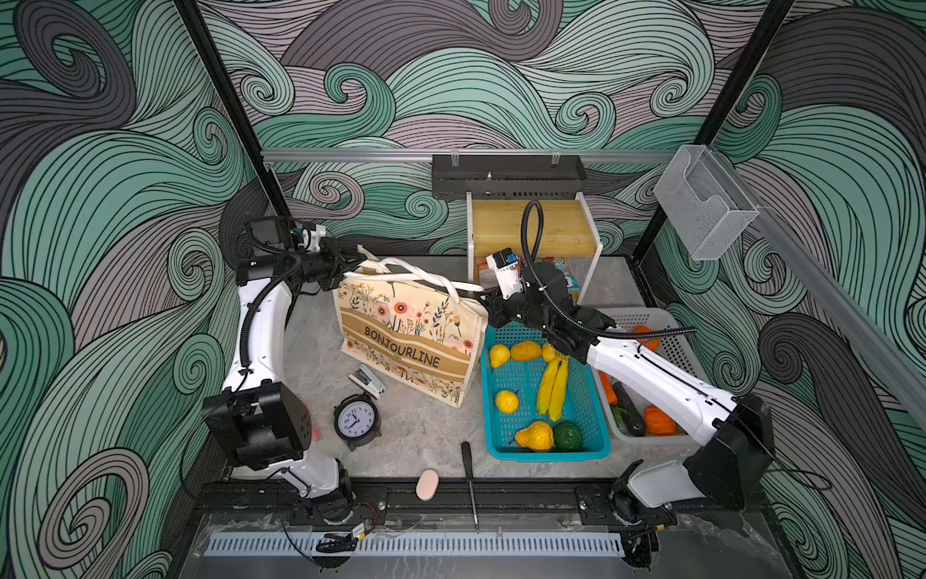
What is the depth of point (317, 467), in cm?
57.6
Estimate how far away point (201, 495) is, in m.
0.77
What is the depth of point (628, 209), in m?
1.13
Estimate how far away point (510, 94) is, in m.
0.86
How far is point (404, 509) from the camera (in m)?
0.76
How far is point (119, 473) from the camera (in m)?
0.59
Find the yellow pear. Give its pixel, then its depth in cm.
(538, 436), 78.4 cm
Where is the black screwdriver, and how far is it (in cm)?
(466, 452), 81.0 cm
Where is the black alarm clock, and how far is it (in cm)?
(356, 417), 85.2 cm
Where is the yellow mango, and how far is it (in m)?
(521, 351), 0.941 m
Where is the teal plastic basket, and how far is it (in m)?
(540, 410), 0.854 m
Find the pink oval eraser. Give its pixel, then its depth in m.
(427, 486), 0.763 m
